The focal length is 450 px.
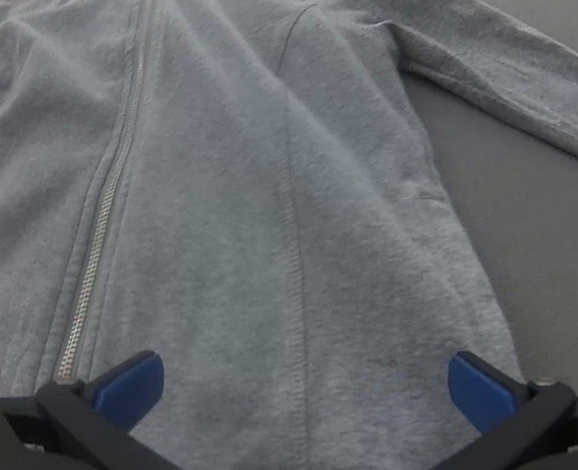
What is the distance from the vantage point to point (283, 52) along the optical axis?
0.267 m

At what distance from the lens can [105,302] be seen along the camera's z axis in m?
0.186

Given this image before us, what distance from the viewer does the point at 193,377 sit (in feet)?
0.548

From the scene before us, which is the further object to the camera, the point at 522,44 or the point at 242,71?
the point at 522,44

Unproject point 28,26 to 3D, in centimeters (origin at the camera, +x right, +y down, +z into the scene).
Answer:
(-20.7, -16.4, 28.7)

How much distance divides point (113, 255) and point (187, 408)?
81 mm

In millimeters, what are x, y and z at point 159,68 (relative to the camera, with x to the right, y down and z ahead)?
(-84, -107, 270)

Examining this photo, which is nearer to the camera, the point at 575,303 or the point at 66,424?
the point at 66,424

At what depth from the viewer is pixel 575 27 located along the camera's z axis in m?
0.338

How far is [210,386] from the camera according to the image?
165 mm

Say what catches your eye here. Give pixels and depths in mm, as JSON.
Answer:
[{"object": "grey zip hoodie", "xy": [240, 139], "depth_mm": 227}]

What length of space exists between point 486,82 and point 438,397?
0.202 meters

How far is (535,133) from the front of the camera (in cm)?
25.5

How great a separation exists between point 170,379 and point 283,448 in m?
0.051

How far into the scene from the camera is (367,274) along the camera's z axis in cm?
18.4

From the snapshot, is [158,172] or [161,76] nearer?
[158,172]

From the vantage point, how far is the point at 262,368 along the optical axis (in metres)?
0.170

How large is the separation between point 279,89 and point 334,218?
0.293 ft
